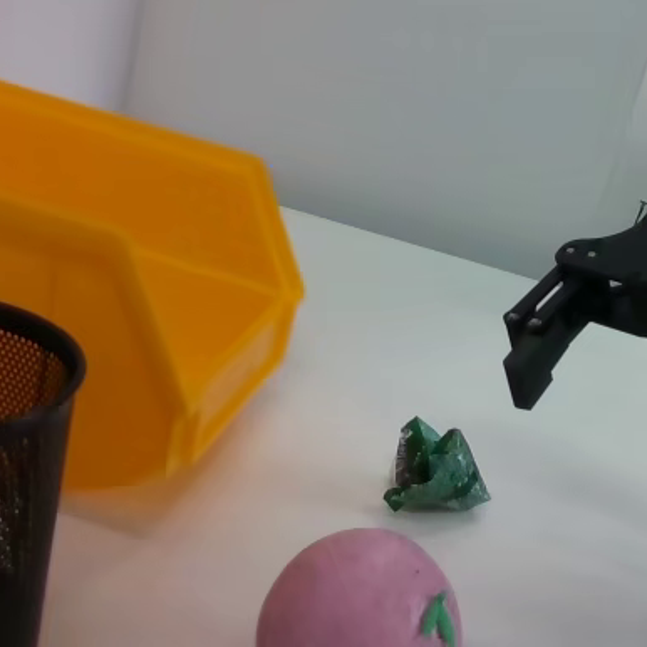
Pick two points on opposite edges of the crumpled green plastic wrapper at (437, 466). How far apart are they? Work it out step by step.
Actual span ≈ 3.3 cm
Edge pixels: (437, 434), (437, 510)
Apparent span = 510 − 434 = 76 px
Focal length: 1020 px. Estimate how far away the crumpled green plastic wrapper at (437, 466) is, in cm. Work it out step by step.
Distance from the camera = focal length × actual span ÷ apparent span = 1020 × 3.3 ÷ 76 = 44.3 cm
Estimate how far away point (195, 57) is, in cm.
82.1
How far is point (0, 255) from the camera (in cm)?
37.1
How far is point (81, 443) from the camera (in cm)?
39.0
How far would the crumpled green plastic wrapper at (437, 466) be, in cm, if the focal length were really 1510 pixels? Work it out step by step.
Distance from the camera = focal length × actual span ÷ apparent span = 1510 × 3.3 ÷ 76 = 65.6 cm
